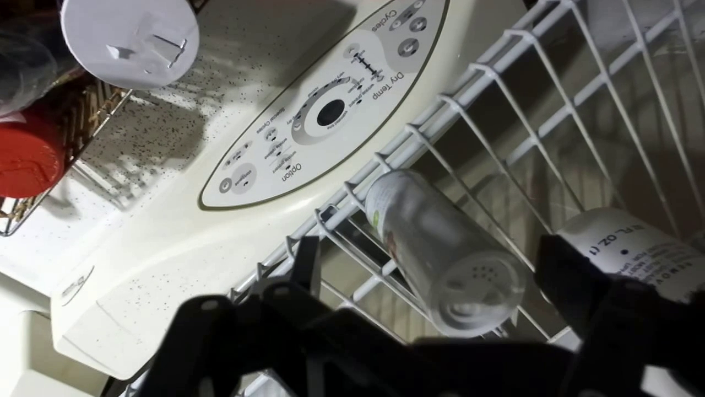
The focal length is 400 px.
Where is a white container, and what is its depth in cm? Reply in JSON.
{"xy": [464, 273], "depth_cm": 14.6}
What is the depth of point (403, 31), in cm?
40.9
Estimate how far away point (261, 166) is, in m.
0.428
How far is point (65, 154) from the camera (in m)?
0.369
